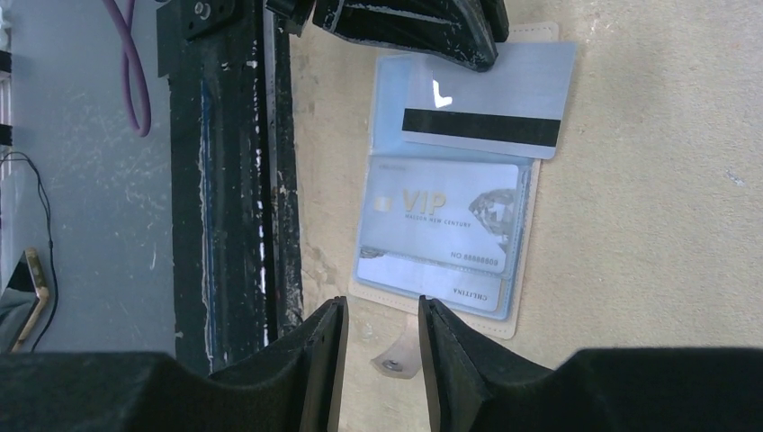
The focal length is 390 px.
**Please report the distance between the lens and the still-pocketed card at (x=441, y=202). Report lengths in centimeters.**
Roughly 21.0 cm from the viewpoint.

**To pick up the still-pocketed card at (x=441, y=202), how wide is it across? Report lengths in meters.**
0.054 m or so.

